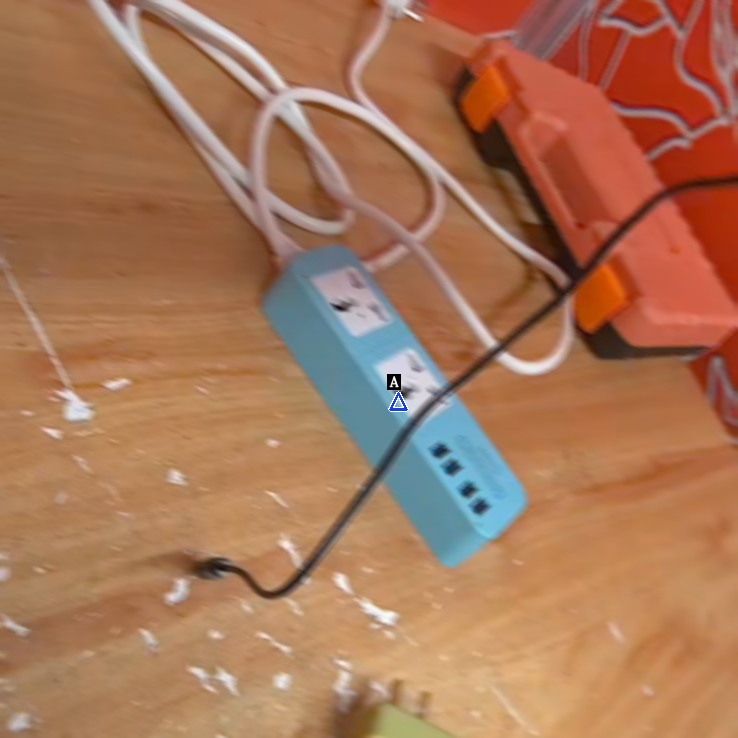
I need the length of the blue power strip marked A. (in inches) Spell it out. six inches
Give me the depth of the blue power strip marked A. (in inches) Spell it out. fourteen inches
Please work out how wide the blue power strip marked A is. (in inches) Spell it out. two inches
